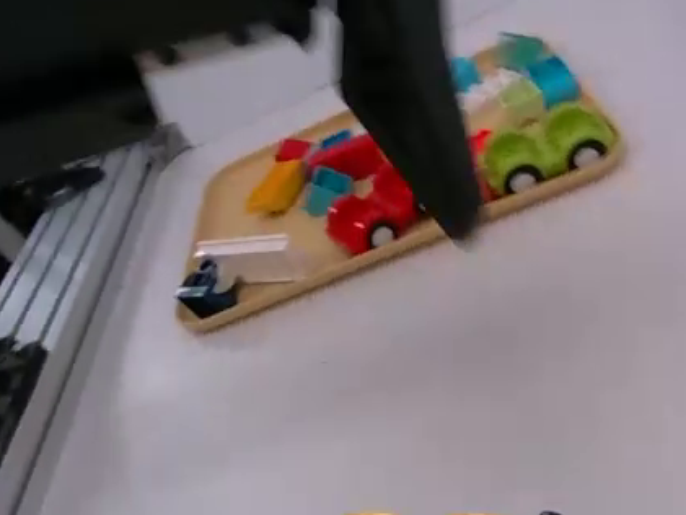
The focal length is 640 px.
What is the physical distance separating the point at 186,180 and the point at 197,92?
11.6 centimetres

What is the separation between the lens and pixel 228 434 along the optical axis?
42.3 centimetres

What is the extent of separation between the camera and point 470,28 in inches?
30.10

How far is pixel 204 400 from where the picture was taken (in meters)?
0.461

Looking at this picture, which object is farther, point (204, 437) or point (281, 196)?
point (281, 196)

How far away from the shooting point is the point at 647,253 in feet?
1.236

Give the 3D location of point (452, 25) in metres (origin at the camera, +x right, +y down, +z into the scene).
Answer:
(0.133, -0.279, 0.788)

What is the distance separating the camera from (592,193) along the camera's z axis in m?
0.443

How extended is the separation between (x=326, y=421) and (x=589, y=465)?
0.164m

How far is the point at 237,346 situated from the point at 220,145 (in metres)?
0.393

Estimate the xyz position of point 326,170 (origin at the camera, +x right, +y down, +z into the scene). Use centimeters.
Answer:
(-1.3, -7.7, 58.7)

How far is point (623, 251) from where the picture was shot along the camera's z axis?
387 millimetres

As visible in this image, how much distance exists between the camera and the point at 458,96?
5.09 inches

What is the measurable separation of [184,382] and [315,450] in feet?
0.491

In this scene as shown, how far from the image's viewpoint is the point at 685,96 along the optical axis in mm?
480

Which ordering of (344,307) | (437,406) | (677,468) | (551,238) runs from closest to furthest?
(677,468) < (437,406) < (551,238) < (344,307)

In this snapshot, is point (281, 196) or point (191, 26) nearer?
point (191, 26)

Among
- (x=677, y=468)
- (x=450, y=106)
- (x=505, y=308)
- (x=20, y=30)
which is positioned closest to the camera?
(x=450, y=106)

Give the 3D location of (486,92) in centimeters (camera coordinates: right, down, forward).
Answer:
(13.3, -15.2, 59.4)

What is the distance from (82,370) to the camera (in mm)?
556

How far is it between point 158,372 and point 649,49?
49.8 cm

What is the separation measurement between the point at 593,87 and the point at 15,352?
52.9 centimetres

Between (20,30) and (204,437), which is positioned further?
(204,437)
